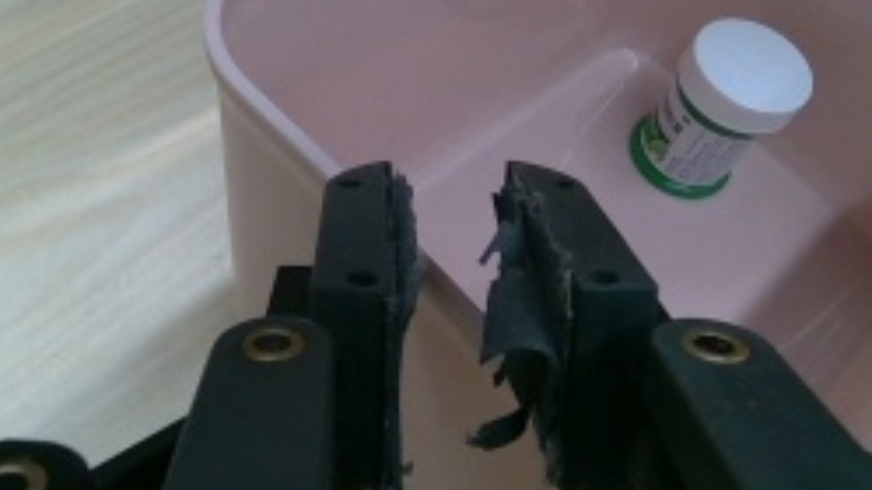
What does the small white bottle measure across? Answer in a sentence.

That'd be about 32 millimeters.

Need the small white bottle's length. Answer in a sentence.

It's 65 millimeters long.

